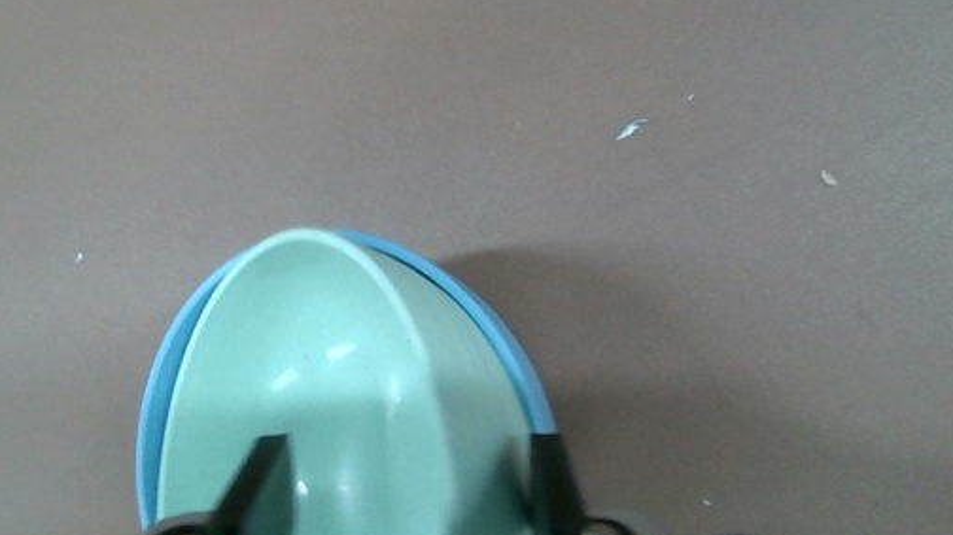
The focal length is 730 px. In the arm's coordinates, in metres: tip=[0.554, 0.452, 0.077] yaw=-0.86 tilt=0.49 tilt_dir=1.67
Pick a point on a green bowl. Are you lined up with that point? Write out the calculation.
Green bowl: pixel (324, 343)
Where the gripper would land: (438, 457)
Error right in the image ≈ -0.033 m
Error up in the image ≈ 0.027 m
Image right, in the arm's axes = (cos(yaw), sin(yaw)) = (cos(-0.86), sin(-0.86)) = (0.652, -0.758)
Image up, in the arm's axes = (-sin(yaw), cos(yaw)) = (0.758, 0.652)
Move = error right * image right + error up * image up = -0.033 * (0.652, -0.758) + 0.027 * (0.758, 0.652) = (-0.001, 0.043) m
Target = tip + move = (0.554, 0.452) + (-0.001, 0.043) = (0.553, 0.495) m
Length of the move = sqrt((-0.001)^2 + 0.043^2) = 0.043 m
Lined up (within 0.02 m)? 0.043 >= 0.02, so no
